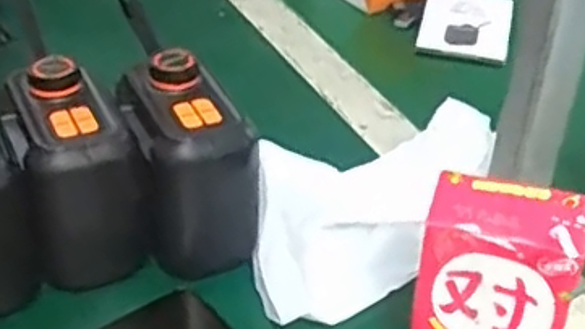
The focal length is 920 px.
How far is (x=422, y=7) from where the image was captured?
76.0 cm

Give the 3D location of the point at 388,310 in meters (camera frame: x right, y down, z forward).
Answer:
(0.049, 0.075, 0.472)

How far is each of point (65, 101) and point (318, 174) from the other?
14.2 centimetres

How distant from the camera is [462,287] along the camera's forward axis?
1.253ft

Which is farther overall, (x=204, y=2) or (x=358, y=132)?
(x=204, y=2)

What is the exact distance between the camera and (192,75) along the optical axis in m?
0.479

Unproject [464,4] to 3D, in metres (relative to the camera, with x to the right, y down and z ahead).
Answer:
(0.143, -0.134, 0.767)

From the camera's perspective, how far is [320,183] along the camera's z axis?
1.684ft

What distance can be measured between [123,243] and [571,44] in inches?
9.63

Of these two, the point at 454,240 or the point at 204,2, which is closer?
the point at 454,240

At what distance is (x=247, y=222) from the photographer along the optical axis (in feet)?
1.617

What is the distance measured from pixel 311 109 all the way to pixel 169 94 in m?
0.196

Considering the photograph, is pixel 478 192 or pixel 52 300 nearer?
pixel 478 192

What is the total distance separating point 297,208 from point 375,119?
15.4 centimetres

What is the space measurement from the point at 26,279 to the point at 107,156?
0.263 ft

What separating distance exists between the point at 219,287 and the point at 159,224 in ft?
0.149

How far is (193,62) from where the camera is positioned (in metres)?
0.479

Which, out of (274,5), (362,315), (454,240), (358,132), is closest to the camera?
(454,240)

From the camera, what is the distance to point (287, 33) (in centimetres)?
73.1

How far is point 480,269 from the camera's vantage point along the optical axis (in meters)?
0.375

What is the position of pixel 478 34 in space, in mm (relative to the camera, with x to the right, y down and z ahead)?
(149, -104, 736)

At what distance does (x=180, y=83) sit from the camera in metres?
0.476

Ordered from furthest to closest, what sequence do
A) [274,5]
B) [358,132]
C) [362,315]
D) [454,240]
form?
[274,5] → [358,132] → [362,315] → [454,240]
